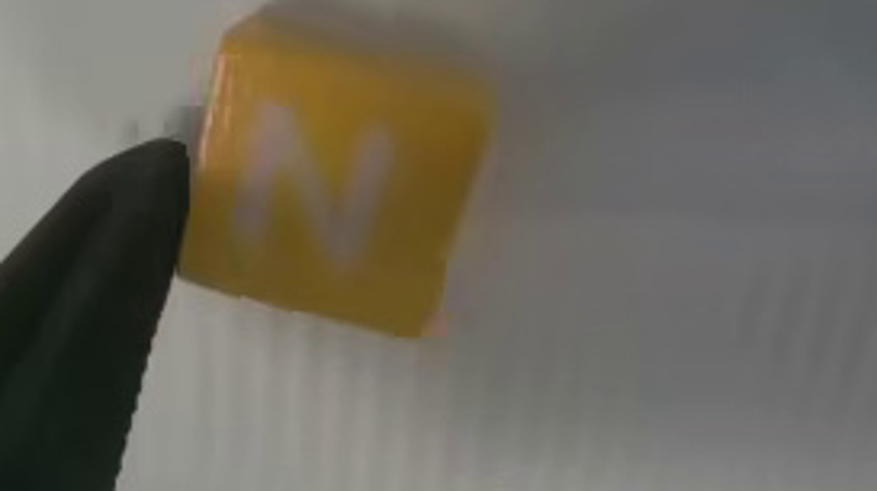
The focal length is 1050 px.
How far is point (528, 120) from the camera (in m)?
0.123
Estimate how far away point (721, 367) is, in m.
0.134
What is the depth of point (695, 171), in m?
0.125
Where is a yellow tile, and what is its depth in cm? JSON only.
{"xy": [345, 129], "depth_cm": 11.1}
